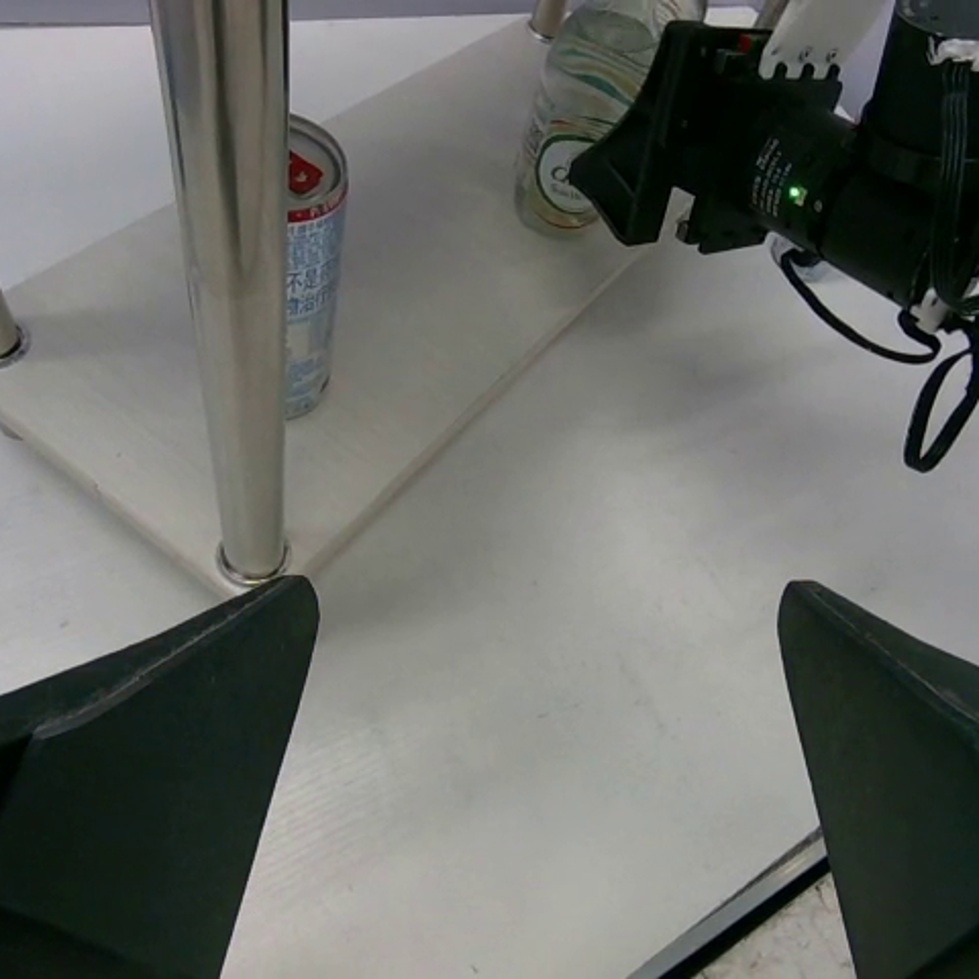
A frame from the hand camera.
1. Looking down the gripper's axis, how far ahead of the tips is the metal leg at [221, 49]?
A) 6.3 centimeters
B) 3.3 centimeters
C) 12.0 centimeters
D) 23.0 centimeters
A)
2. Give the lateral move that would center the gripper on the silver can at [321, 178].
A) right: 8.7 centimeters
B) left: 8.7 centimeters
B)
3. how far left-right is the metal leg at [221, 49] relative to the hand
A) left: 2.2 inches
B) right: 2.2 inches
A)
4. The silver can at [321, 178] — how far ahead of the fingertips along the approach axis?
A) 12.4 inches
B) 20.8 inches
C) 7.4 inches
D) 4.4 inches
C)
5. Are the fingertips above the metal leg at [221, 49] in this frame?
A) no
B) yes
A)
